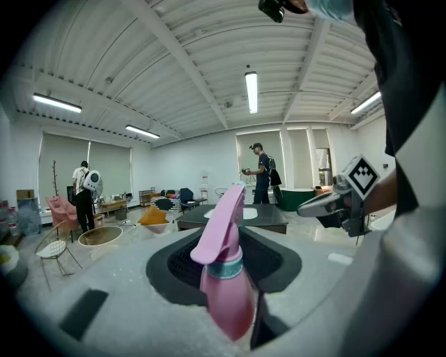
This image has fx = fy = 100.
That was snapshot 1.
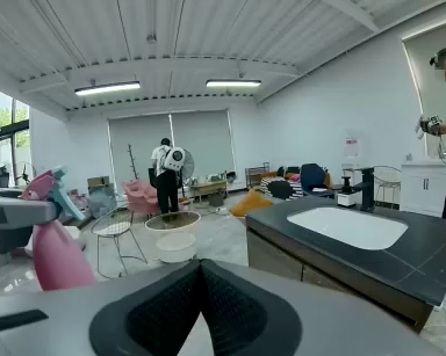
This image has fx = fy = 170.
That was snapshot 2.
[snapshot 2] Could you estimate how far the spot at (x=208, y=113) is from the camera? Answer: 5.06 m
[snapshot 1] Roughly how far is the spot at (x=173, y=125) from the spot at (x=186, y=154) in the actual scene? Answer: 1.26 m
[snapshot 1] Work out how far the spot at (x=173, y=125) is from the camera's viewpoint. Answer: 3.33 m
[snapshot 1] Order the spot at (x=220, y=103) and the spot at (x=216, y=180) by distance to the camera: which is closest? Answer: The spot at (x=220, y=103)
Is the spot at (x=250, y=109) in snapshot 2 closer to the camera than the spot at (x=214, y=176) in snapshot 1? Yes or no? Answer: No
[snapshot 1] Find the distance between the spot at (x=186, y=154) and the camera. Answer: 4.19 m
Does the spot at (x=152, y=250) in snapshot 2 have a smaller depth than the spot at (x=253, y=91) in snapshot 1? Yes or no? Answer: No
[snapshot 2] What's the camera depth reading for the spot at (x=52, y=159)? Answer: 3.48 m
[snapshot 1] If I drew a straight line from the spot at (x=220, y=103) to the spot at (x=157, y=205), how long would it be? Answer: 4.28 m
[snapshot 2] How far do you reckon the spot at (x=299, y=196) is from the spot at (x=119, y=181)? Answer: 4.57 m
